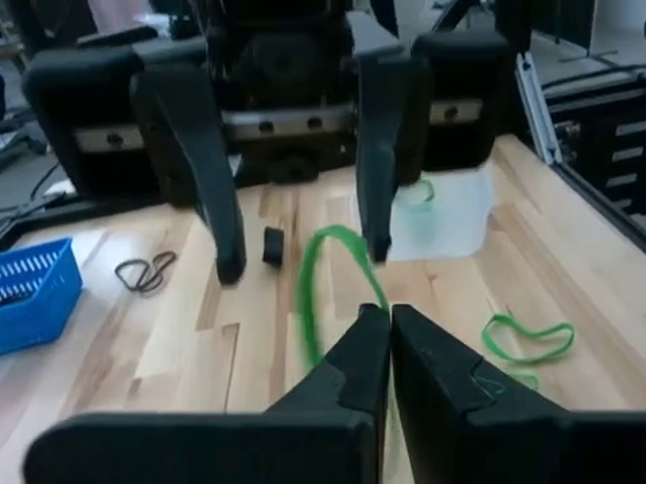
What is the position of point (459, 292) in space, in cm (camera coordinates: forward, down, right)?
(37.0, 4.4, 11.8)

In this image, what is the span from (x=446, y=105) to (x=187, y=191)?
0.114 m

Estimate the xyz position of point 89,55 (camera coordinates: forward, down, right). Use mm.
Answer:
(164, -68, -85)

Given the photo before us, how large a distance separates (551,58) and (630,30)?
2.123 ft

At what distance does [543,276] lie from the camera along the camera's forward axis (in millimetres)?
362

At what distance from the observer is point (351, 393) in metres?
0.062

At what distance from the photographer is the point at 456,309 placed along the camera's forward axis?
35.4 centimetres

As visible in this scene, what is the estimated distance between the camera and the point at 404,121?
0.555ft

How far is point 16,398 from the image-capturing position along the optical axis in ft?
1.253

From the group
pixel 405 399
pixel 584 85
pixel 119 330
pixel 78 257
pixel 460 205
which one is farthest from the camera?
pixel 584 85

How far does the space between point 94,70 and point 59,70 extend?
0.036 feet

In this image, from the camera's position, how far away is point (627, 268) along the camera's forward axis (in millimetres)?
347

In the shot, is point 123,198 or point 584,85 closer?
point 123,198

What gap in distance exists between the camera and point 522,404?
0.058 metres

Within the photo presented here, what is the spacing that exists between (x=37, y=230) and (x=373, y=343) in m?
0.709

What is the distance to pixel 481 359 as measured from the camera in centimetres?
7.4

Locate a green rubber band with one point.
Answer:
(330, 281)

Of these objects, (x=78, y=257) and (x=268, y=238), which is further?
(x=78, y=257)
